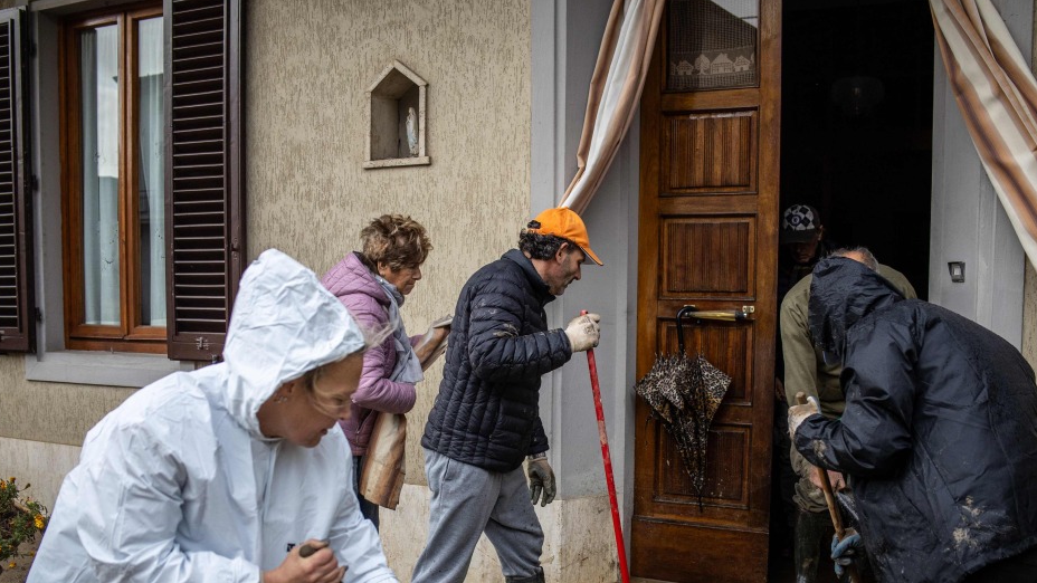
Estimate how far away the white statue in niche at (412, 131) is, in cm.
579.3
